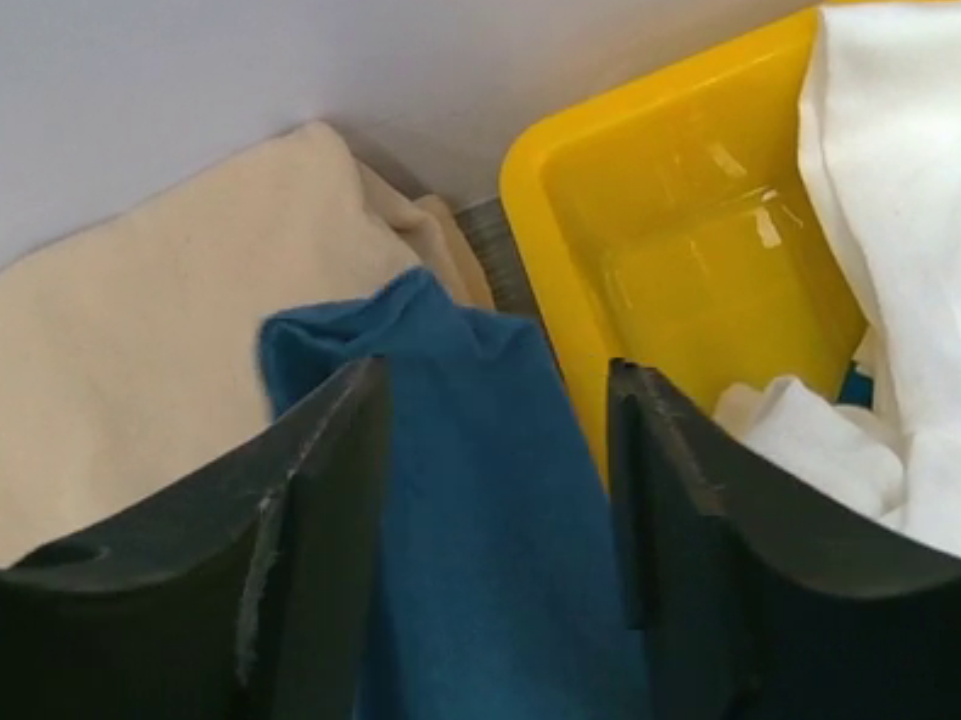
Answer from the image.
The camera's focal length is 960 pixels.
Would the part of the yellow tray at (665, 229) be in the half of this photo touching the neighbouring image if the neighbour went on the right? -> yes
If a marble started at the yellow tray at (665, 229) and rolled straight toward the right edge of the photo, would it cross the photo's centre line? -> no
